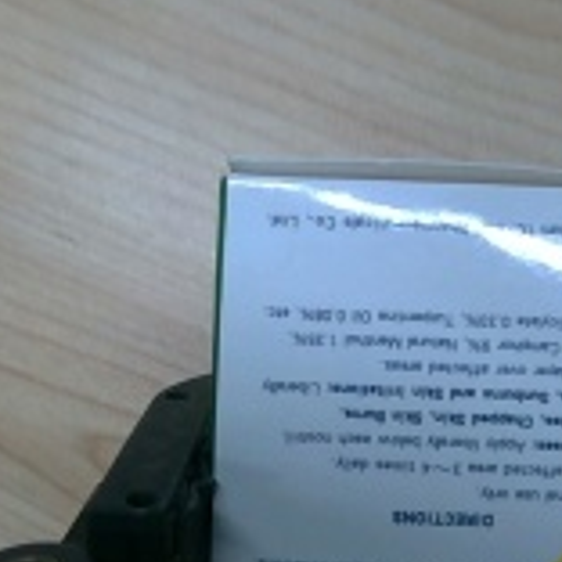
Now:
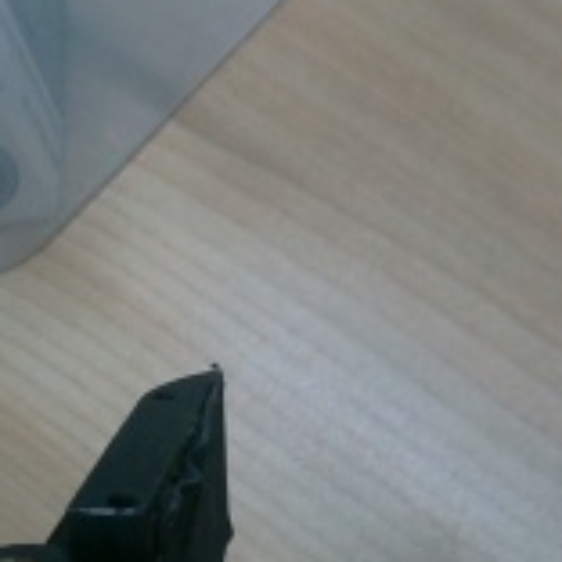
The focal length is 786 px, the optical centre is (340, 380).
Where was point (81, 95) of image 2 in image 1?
out of view
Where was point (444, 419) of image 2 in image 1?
[343, 10]
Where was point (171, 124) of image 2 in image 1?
out of view
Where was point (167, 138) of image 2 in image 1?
out of view
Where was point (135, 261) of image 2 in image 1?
out of view
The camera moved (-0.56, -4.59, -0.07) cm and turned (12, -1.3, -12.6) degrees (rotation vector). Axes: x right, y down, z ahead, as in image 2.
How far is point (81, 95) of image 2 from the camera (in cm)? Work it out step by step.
Match in image 1: out of view, so can't triangulate
Depth ≈ 18.9 cm
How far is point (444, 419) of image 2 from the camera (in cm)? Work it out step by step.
Match in image 1: (343, 10)
Lens distortion: small
With the camera's turn undone = (343, 10) rotated by (-12, 1.3, 12.6) degrees = (418, 205)
Disparity in y = 205 - 419 = -214 px
Pixels from centre = 205 - 380 = -175 px
Depth = (focal length * move down - pixels from centre * move ahead) / disparity = (786 * (-4.59) - (-175) * (-0.07)) / (-214) = (-3607.74 - 12.25) / (-214) = -3619.99 / (-214) = 16.9 cm
